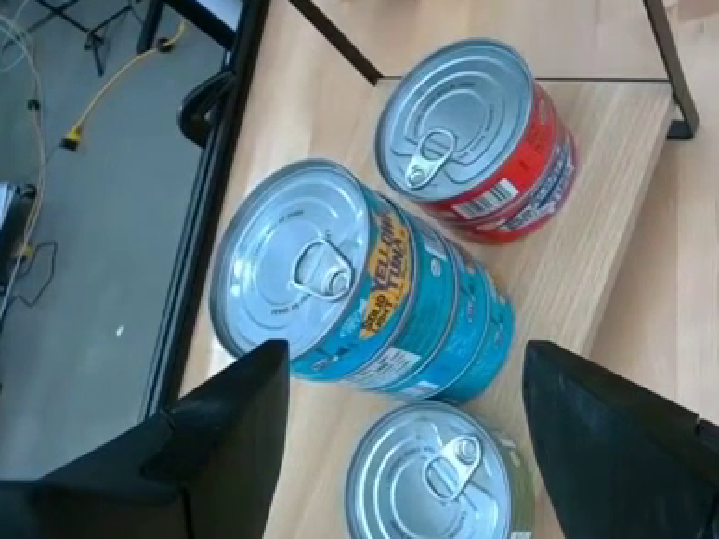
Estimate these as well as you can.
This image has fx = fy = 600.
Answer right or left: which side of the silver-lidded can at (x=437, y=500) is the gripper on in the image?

Left

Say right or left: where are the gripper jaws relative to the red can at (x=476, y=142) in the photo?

Left

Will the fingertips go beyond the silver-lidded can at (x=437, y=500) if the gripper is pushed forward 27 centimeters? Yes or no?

Yes

